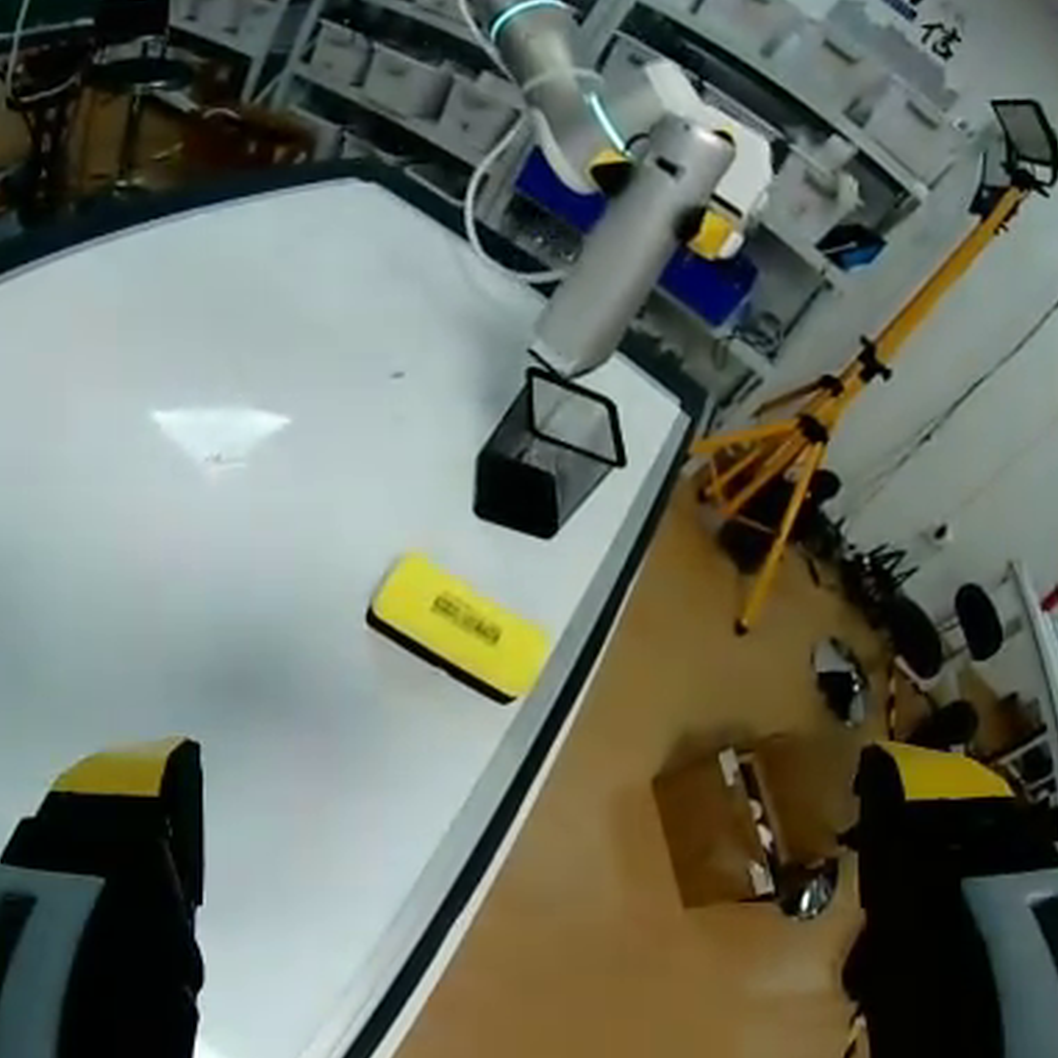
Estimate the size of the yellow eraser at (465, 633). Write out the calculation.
Physical size ≈ 11.1 cm
Edges: (383, 584), (537, 677)
Size in pixels = √((537 − 383)² + (677 − 584)²) = 180 px
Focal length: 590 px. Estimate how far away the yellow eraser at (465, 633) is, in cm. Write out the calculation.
Distance from the camera = focal length × physical size / size in pixels = 590 × 11.1 / 180 = 36.4 cm
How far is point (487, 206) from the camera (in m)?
1.919
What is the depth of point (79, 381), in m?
0.331
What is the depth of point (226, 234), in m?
0.515
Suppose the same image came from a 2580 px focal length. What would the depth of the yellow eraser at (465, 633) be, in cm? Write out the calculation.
Distance from the camera = focal length × physical size / size in pixels = 2580 × 11.1 / 180 = 159.1 cm
